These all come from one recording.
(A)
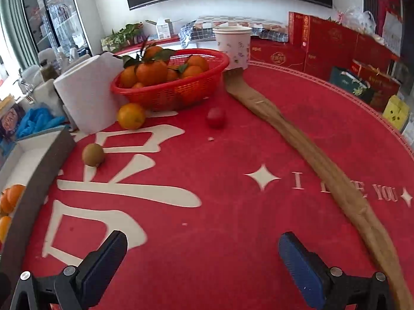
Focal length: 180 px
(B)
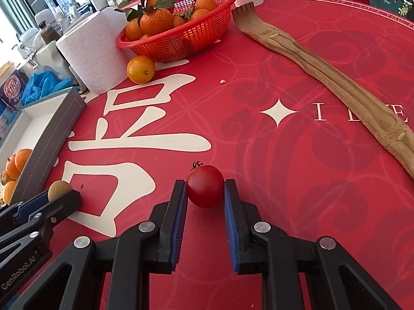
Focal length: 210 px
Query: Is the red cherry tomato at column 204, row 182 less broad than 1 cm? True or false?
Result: False
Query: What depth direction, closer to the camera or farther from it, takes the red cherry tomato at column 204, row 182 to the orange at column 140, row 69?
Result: Farther
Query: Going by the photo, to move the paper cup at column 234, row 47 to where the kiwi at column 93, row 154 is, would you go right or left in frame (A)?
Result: Left
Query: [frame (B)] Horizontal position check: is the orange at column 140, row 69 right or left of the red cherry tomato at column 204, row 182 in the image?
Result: Left
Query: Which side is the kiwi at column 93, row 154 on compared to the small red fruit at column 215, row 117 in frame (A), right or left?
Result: Left
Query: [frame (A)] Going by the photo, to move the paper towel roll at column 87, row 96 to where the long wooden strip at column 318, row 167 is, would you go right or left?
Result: Right
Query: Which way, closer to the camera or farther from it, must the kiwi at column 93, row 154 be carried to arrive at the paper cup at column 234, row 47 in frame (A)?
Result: Farther
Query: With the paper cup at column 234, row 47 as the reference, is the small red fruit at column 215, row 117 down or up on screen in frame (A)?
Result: Down
